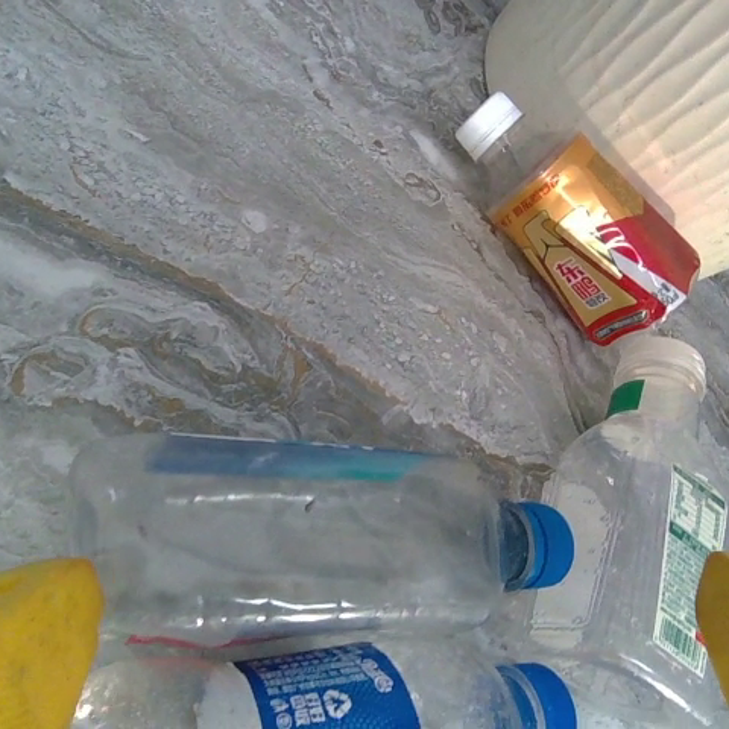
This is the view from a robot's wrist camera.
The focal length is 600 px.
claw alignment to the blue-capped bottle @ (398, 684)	Right: 1 mm and down: 70 mm.
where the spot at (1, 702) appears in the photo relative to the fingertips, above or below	Below.
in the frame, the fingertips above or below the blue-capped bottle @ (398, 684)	Above.
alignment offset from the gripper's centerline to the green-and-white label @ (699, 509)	Right: 116 mm and down: 74 mm.
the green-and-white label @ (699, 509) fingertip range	177 mm.
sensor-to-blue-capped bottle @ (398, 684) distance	155 mm.
